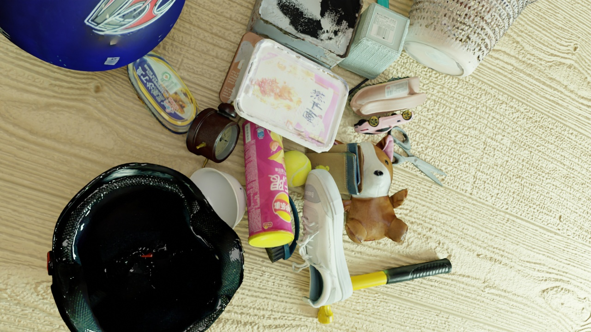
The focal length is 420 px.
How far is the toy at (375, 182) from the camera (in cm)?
78.3
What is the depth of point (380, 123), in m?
0.801
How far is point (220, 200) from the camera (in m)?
0.681
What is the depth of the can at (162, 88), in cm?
69.5
